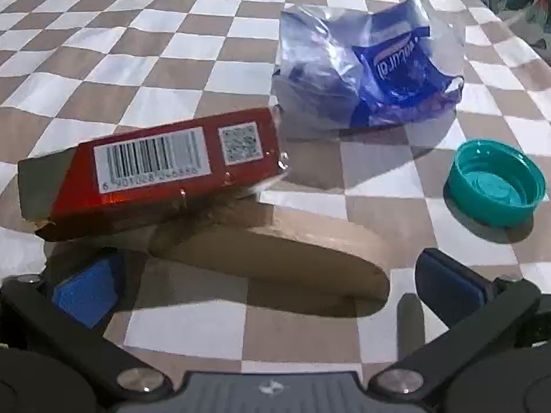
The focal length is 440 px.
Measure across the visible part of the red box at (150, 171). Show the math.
Real size ~ 3.1 cm
Opposite edges: (140, 129), (162, 219)
Size in the image = sqrt((162 - 140)**2 + (219 - 129)**2) = 93 px
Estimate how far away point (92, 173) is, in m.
0.13
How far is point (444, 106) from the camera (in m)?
0.24
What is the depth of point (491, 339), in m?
0.07
